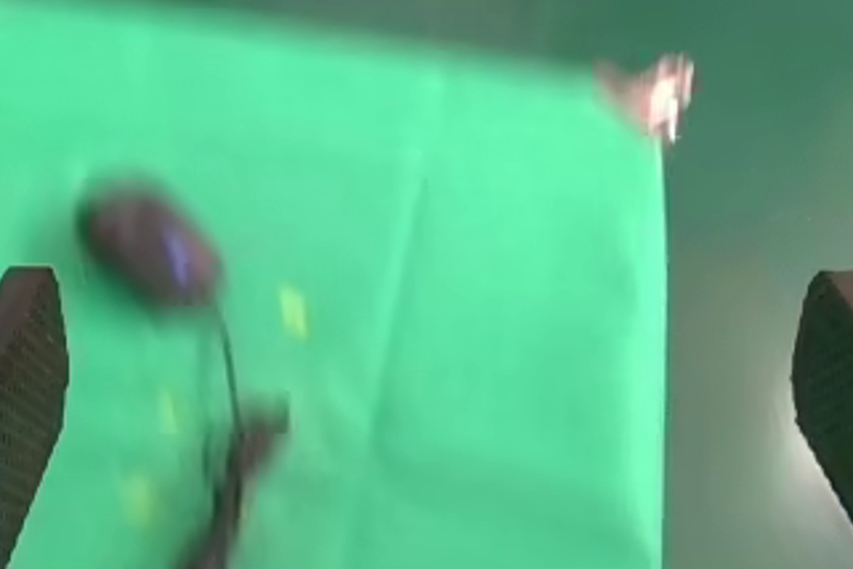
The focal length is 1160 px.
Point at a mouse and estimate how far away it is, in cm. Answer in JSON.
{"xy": [150, 245], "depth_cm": 65.2}
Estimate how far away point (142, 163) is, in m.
0.729
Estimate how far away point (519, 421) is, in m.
0.610
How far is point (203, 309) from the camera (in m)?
0.651
